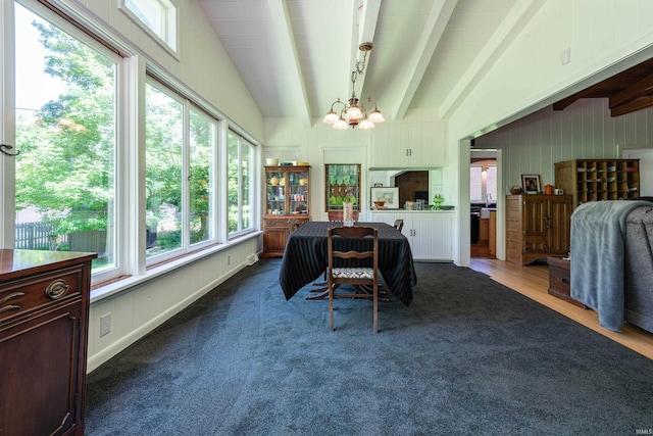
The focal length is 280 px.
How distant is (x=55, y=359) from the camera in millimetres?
1032

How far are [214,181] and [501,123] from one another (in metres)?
3.85

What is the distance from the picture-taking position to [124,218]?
7.17 ft

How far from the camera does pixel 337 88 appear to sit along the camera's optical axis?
465 cm

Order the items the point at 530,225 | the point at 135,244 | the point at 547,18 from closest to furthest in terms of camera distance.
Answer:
the point at 135,244 < the point at 547,18 < the point at 530,225

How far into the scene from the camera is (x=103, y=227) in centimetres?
206

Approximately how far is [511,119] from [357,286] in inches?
112

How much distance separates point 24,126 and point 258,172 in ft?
13.3

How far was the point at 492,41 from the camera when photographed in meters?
3.36

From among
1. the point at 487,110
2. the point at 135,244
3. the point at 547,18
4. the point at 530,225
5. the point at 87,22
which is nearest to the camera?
the point at 87,22

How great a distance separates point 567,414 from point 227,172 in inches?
157

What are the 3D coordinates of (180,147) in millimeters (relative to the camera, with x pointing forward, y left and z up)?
(2977, 1568, 754)

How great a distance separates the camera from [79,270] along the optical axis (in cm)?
111

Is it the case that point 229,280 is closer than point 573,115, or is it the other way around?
point 229,280

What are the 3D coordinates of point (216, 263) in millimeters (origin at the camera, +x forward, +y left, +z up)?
(3574, 1410, -590)

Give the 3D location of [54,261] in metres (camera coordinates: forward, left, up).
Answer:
(1.00, 0.98, -0.16)

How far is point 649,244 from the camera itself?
211cm

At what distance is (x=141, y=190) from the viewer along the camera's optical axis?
2232mm

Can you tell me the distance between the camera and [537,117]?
5.10m

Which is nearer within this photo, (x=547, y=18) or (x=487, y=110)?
(x=547, y=18)

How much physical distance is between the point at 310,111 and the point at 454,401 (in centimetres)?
495

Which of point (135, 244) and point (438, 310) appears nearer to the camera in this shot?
point (135, 244)

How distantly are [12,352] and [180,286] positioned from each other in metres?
1.92
